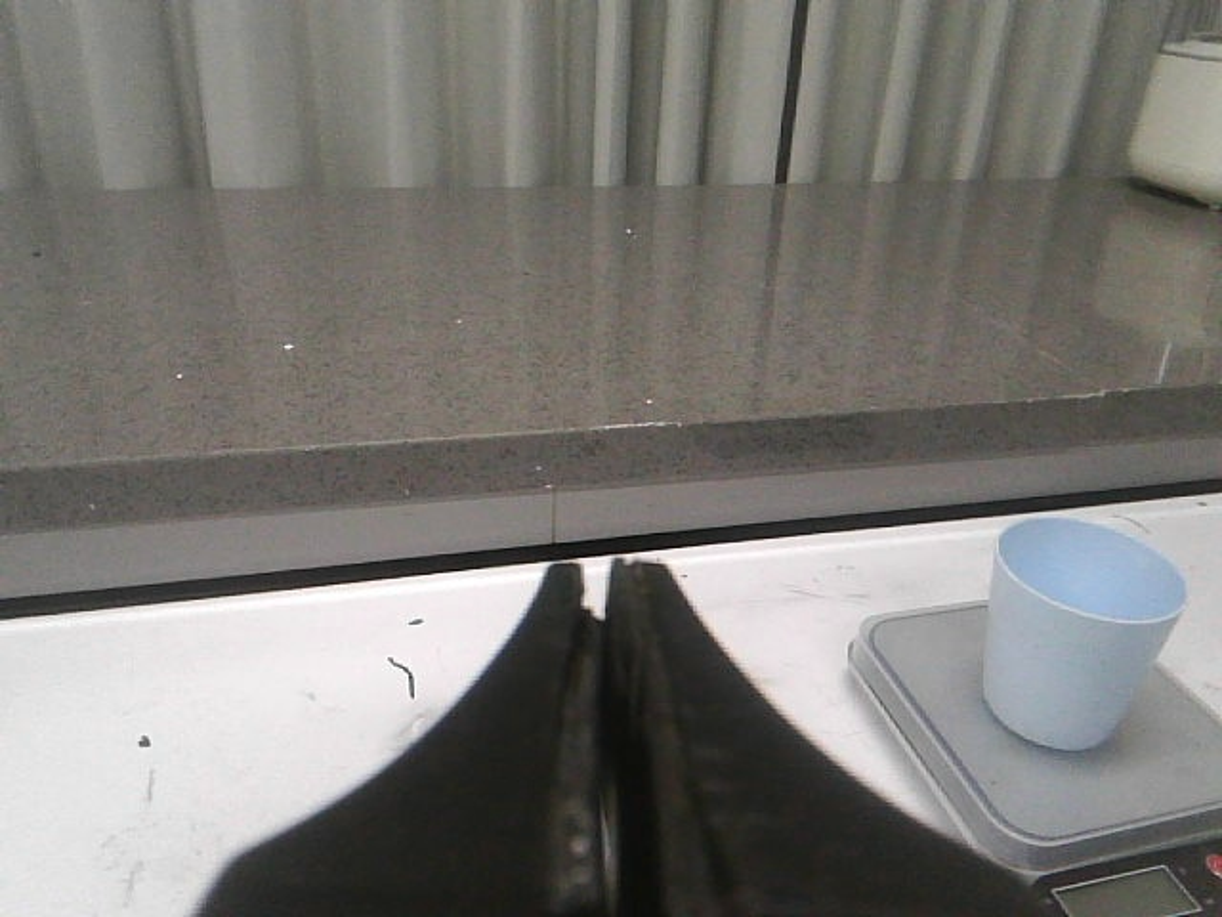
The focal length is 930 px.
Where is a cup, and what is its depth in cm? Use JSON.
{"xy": [1079, 640], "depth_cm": 38.0}
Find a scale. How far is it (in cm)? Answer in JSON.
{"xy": [1110, 826], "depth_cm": 38.5}
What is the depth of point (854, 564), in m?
0.608
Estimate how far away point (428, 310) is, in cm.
73.8
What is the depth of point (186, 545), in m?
0.544
